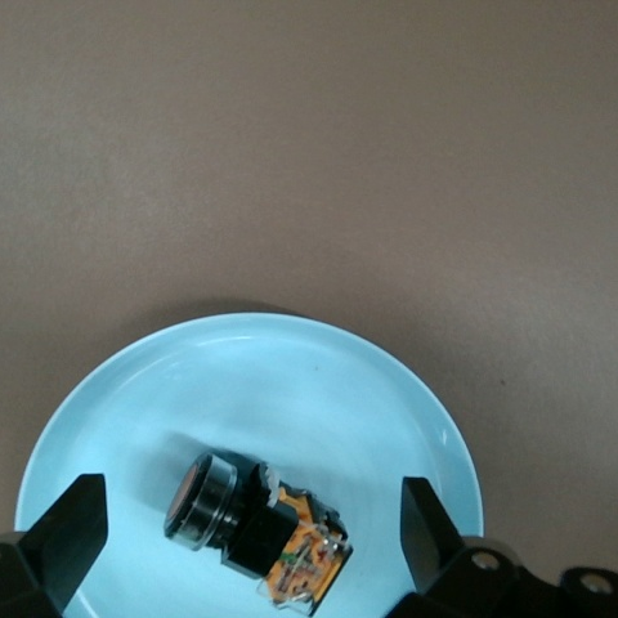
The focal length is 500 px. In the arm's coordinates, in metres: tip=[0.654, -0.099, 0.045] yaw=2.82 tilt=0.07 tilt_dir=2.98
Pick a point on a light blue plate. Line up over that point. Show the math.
Light blue plate: pixel (290, 392)
Going straight down, the gripper lands at: (253, 452)
Gap right in the image ≈ 0.016 m
Gap up in the image ≈ 0.027 m
Image right, in the arm's axes = (cos(yaw), sin(yaw)) = (cos(2.82), sin(2.82)) = (-0.949, 0.316)
Image up, in the arm's axes = (-sin(yaw), cos(yaw)) = (-0.316, -0.949)
Move = gap right × image right + gap up × image up = 0.016 × (-0.949, 0.316) + 0.027 × (-0.316, -0.949) = (-0.024, -0.021) m
New position = tip + move = (0.654, -0.099) + (-0.024, -0.021) = (0.630, -0.120) m
Length of the move = √((-0.024)² + (-0.021)²) = 0.032 m
Lined up already (within 0.02 m)? 0.032 ≥ 0.02, so no
